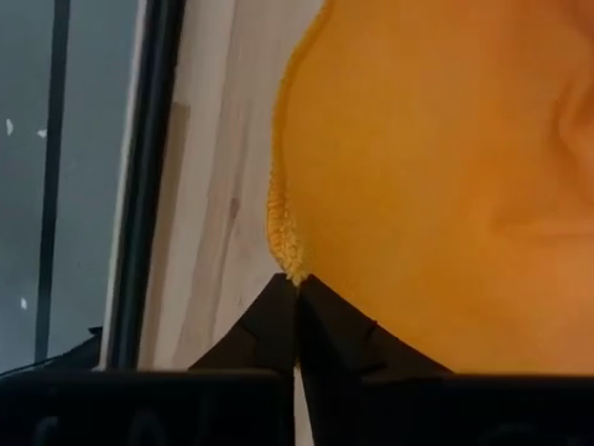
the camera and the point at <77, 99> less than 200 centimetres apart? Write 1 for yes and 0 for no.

1

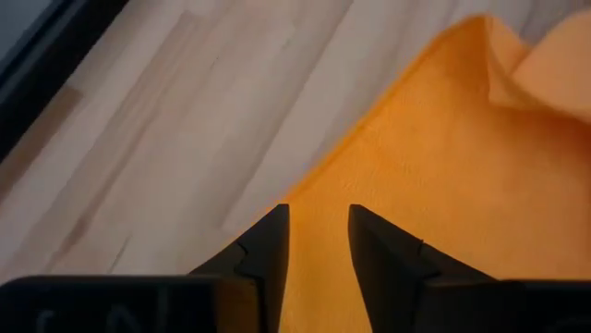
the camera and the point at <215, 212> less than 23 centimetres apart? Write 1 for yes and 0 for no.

1

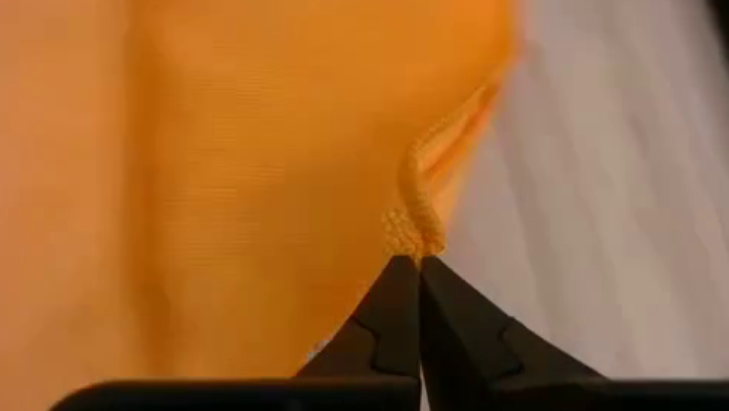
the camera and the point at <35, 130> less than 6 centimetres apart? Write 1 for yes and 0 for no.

0

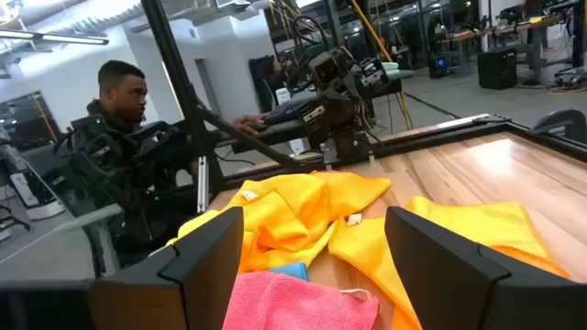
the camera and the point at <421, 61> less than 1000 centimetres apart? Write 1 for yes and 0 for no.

1

